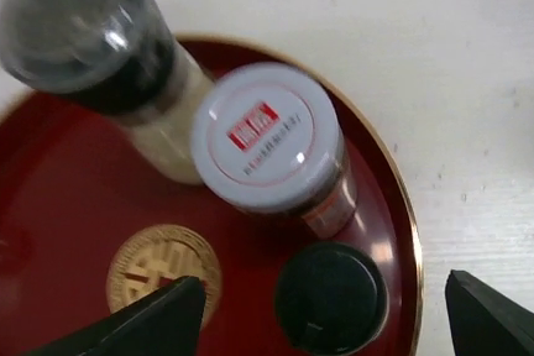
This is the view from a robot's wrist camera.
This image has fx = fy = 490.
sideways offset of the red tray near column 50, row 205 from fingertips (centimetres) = left 18.0
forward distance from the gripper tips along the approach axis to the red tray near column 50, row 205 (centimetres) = 12.7
